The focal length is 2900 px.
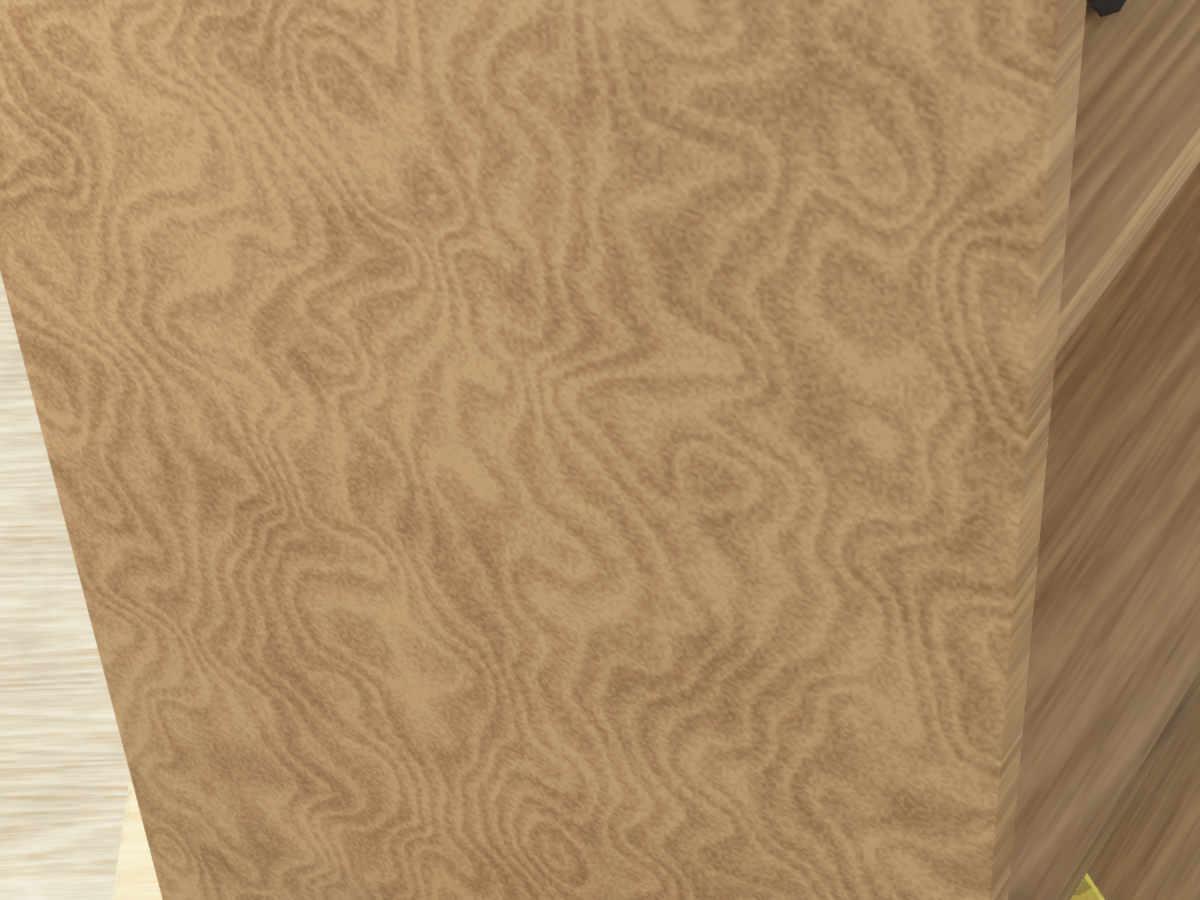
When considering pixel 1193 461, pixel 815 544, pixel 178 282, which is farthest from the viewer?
pixel 1193 461

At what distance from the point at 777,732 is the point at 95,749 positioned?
62.51 inches

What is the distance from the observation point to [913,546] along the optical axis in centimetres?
47.9

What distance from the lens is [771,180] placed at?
44.2cm

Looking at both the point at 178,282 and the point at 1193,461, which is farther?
the point at 1193,461

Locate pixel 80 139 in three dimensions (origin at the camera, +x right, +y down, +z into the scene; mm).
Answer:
(-96, -58, 537)

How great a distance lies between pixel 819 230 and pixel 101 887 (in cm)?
161.5

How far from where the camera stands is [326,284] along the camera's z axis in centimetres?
52.3

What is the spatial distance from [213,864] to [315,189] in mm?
248

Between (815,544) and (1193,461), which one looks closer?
(815,544)

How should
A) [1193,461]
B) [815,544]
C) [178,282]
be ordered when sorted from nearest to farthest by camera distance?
[815,544], [178,282], [1193,461]

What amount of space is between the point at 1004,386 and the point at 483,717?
18.1 centimetres

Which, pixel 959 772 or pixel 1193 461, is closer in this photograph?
pixel 959 772

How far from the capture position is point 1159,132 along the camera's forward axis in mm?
471

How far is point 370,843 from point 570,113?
24.4cm

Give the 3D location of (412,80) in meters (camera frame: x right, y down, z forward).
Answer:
(-0.031, -0.060, 0.474)

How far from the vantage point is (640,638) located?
0.540 m

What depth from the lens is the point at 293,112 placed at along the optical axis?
49.6 centimetres

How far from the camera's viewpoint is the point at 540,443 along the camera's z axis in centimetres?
51.8

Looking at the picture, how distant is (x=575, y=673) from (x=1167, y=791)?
1.041 feet

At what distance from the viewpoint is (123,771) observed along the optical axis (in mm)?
2050

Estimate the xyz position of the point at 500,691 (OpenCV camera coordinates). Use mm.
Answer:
(-20, 48, 579)

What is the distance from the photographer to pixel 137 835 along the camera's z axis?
84.2 cm
